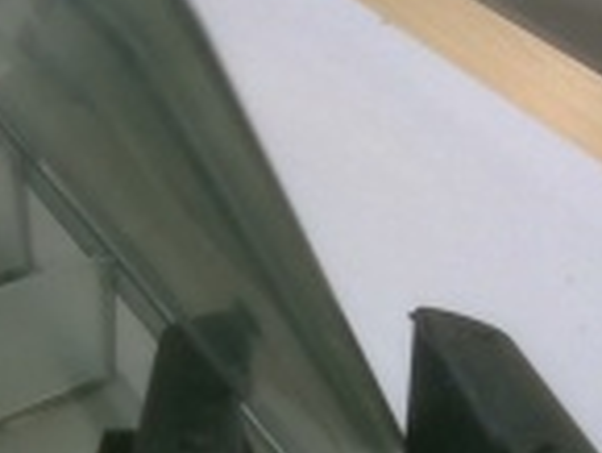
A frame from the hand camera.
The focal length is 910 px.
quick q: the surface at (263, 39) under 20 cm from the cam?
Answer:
No.
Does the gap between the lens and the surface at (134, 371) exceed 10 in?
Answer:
No.
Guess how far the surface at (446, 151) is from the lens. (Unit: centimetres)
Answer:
34.4
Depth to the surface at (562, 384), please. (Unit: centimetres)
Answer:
25.5
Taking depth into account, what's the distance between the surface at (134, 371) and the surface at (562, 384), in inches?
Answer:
4.7
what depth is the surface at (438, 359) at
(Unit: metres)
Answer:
0.092
